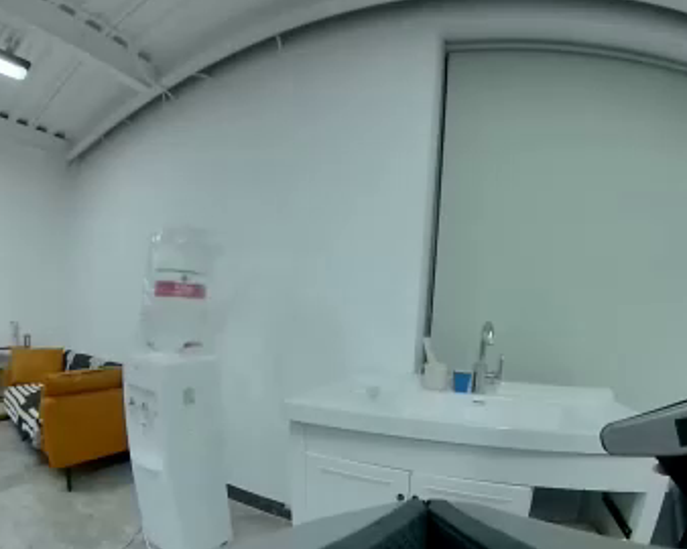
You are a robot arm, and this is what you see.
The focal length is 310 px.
nearer of the blue cup at 464,377 and the point at 419,84: the blue cup at 464,377
camera-to-point at 391,265 distance: 1.3 m
the point at 586,186 depth: 1.1 m
